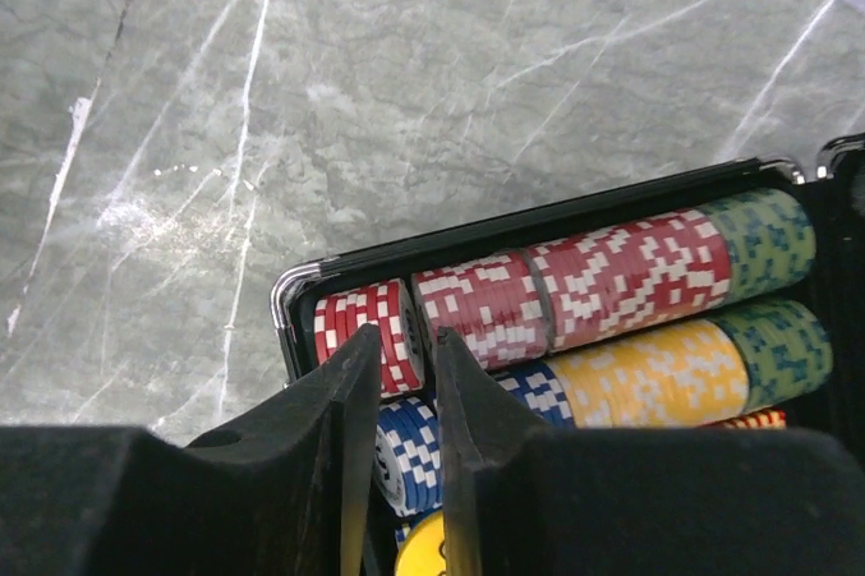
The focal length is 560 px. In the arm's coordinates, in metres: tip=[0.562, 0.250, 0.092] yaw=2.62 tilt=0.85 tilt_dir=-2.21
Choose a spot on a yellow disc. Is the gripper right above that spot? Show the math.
Yellow disc: at (422, 549)
Going straight down, the gripper lands at: (398, 322)
Error right in the picture ~ 0.010 m
Error up in the picture ~ -0.081 m
Picture right, in the arm's axes = (cos(yaw), sin(yaw)) = (cos(2.62), sin(2.62)) = (-0.867, 0.498)
Picture up, in the arm's axes = (-sin(yaw), cos(yaw)) = (-0.498, -0.867)
Move = error right * picture right + error up * picture up = 0.010 * (-0.867, 0.498) + (-0.081) * (-0.498, -0.867) = (0.032, 0.075) m
Goal = tip + move = (0.562, 0.250) + (0.032, 0.075) = (0.594, 0.325) m
Length of the move = sqrt(0.032**2 + 0.075**2) = 0.082 m
Lined up (within 0.02 m)? 0.082 >= 0.02, so no
